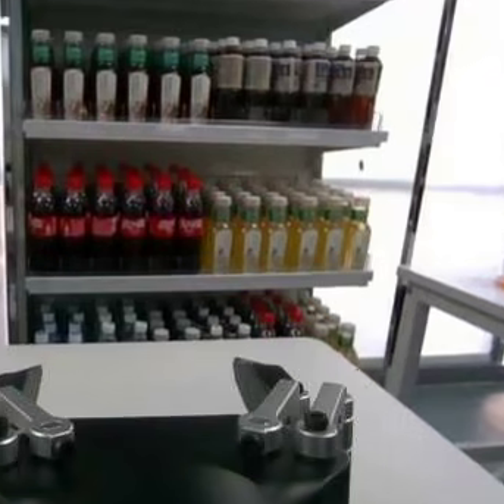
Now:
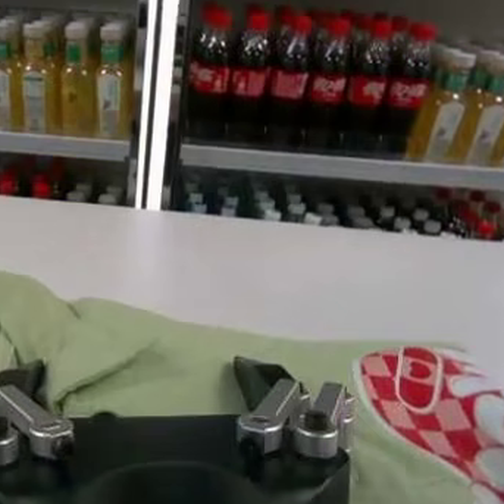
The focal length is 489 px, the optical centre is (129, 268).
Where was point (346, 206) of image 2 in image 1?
[171, 311]
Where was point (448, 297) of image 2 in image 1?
[152, 382]
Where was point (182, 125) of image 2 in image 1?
[25, 262]
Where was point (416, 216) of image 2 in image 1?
[225, 313]
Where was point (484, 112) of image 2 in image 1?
[246, 235]
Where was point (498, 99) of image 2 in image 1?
[254, 225]
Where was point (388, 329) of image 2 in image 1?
[104, 409]
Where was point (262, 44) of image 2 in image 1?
[80, 197]
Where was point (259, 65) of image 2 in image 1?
[78, 213]
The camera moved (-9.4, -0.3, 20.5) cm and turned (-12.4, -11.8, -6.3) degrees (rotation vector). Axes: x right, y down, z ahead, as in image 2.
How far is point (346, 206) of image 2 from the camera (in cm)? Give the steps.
Match in image 1: (171, 311)
Lens distortion: small
With the camera's turn undone = (171, 311) rotated by (12.4, 11.8, 6.3) degrees = (277, 214)
Shift in x = 277 - 346 = -69 px
Pixels from centre = 277 - 129 = 148 px
Depth = (focal length * move right - pixels from centre * move ahead) / shift = (489 * (-9.4) - 148 * 20.5) / (-69) = (-4596.6 - 3034) / (-69) = -7630.6 / (-69) = 110.6 cm
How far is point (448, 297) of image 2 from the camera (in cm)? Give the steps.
Match in image 1: (152, 382)
Lens distortion: small
With the camera's turn undone = (152, 382) rotated by (12.4, 11.8, 6.3) degrees = (246, 283)
Shift in x = 246 - 448 = -202 px
Pixels from centre = 246 - 129 = 117 px
Depth = (focal length * move right - pixels from centre * move ahead) / shift = (489 * (-9.4) - 117 * 20.5) / (-202) = (-4596.6 - 2398.5) / (-202) = -6995.1 / (-202) = 34.6 cm
